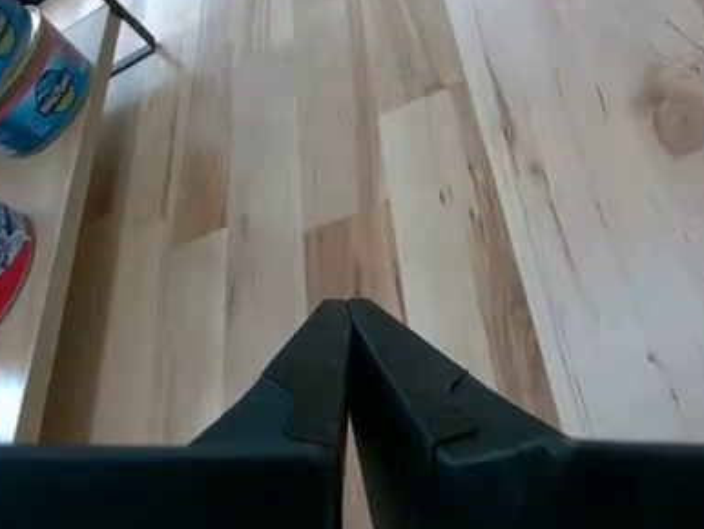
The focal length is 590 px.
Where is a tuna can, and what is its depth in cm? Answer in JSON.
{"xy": [35, 104], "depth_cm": 33.2}
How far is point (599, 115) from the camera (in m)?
0.22
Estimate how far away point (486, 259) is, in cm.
22.0
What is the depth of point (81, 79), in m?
0.35
